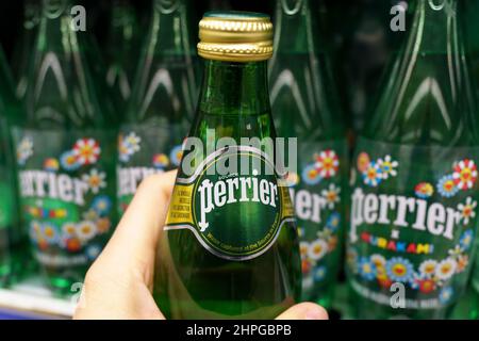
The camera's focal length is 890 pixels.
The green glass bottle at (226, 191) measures 2.0 in across.
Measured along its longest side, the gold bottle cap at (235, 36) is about 1.2 in.
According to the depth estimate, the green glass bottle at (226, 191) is 15.4 in from the camera.
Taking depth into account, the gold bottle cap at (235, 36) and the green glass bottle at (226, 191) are 2.8 in apart.
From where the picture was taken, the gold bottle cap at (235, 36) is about 14.3 in away.
